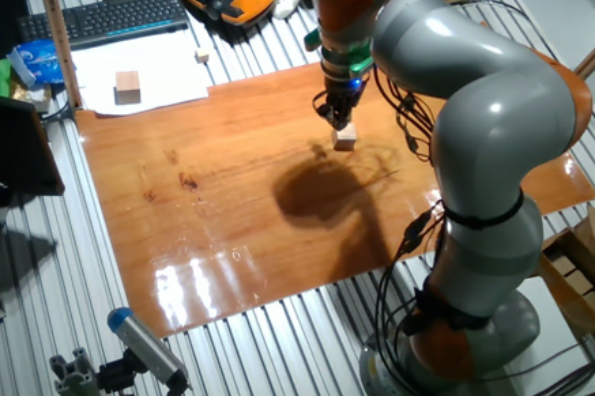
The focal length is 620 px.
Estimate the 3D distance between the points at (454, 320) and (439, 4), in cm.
46.2
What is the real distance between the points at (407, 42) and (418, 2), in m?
0.07
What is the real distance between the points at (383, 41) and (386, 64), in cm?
3.4
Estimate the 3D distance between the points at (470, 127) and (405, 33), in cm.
19.9
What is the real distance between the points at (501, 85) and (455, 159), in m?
0.11
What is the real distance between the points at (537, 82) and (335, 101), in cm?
51.6
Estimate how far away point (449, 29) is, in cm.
85.8
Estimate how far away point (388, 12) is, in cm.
90.3
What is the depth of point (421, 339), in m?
0.97
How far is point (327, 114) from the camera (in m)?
1.25
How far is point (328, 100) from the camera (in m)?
1.25
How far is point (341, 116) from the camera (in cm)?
129.5
